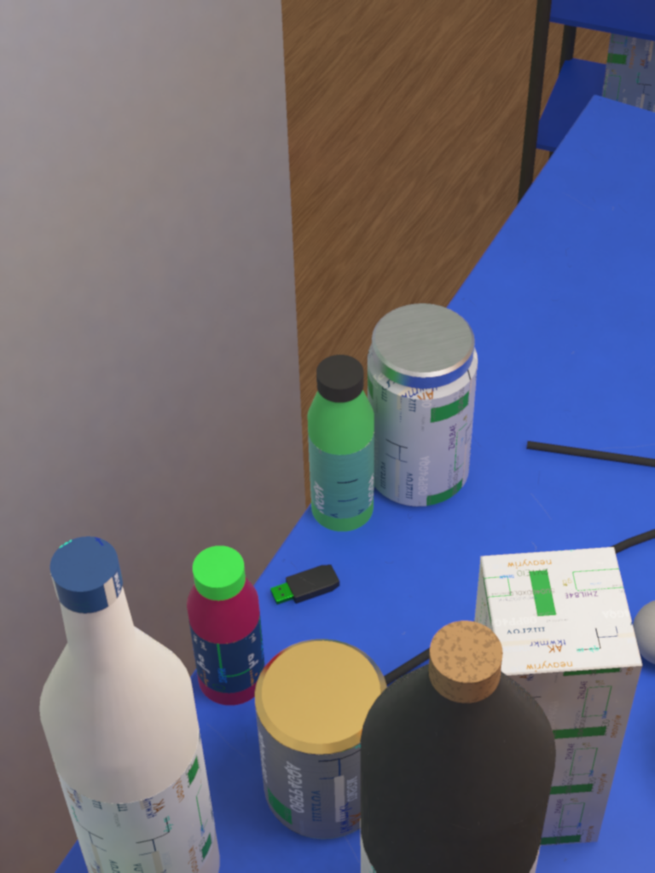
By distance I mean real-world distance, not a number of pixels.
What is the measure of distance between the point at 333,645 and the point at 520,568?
131 mm

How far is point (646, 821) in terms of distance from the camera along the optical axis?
3.001 ft

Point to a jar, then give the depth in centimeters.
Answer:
(421, 402), 98.4 centimeters

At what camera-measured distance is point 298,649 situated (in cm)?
86.9

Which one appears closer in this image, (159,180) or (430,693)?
(430,693)

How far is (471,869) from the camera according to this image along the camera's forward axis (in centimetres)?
68.5

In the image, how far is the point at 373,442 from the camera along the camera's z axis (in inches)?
39.88

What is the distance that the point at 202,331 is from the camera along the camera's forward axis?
1605 mm

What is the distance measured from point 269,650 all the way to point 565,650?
283 mm

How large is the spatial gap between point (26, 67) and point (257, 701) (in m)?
0.559

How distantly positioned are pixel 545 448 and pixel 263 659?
0.273m

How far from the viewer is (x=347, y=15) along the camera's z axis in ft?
9.916

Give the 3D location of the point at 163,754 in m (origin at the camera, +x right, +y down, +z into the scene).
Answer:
(-0.080, 0.155, 0.746)

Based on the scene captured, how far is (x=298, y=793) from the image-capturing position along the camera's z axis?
34.21 inches

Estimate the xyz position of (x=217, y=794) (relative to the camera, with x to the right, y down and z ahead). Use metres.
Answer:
(-0.067, 0.218, 0.932)

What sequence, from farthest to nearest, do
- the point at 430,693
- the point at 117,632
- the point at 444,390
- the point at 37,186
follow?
the point at 37,186
the point at 444,390
the point at 117,632
the point at 430,693

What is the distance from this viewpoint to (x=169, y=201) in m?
1.437

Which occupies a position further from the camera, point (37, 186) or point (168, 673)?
point (37, 186)
